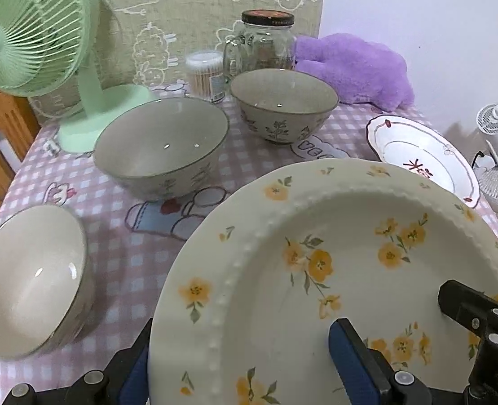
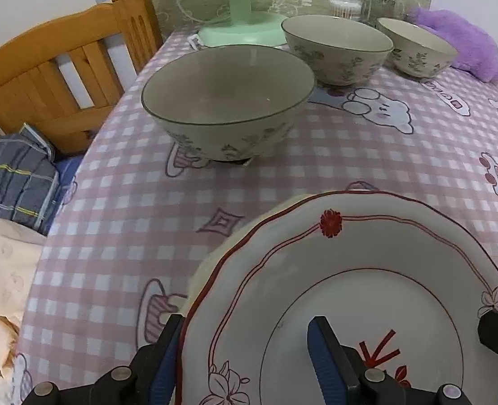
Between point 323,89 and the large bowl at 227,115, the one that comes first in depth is the large bowl at 227,115.
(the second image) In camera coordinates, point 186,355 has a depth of 90 millimetres.
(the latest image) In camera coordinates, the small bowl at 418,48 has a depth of 265 millimetres.
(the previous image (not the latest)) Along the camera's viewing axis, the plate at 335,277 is 130 millimetres out.
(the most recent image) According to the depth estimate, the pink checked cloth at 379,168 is 226 millimetres from the camera.
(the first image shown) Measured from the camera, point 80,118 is 363 millimetres away.
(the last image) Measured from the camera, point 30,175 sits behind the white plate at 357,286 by 460 millimetres.
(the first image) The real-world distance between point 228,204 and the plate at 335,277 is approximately 64 millimetres.
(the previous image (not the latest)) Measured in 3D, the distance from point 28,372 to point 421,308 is 308 millimetres.
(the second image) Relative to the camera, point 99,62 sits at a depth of 535 millimetres.
